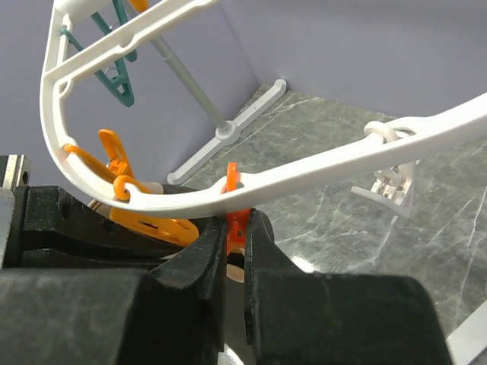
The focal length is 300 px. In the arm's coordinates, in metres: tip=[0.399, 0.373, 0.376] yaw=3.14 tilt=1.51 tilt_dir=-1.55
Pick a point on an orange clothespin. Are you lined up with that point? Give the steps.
Orange clothespin: at (235, 217)
Going straight down, the gripper lands at: (238, 218)
Gap right in the picture ≈ 0.004 m
Gap up in the picture ≈ -0.006 m
Picture right, in the arm's axes = (cos(yaw), sin(yaw)) = (cos(3.14), sin(3.14)) = (-1.000, 0.002)
Picture up, in the arm's axes = (-sin(yaw), cos(yaw)) = (-0.002, -1.000)
Move = gap right · picture right + gap up · picture up = 0.004 · (-1.000, 0.002) + (-0.006) · (-0.002, -1.000) = (-0.004, 0.006) m
Goal = tip + move = (0.399, 0.373) + (-0.004, 0.006) = (0.395, 0.379) m
Length of the move = √((-0.004)² + 0.006²) = 0.007 m
Lined up (within 0.02 m)? 0.007 < 0.02, so yes
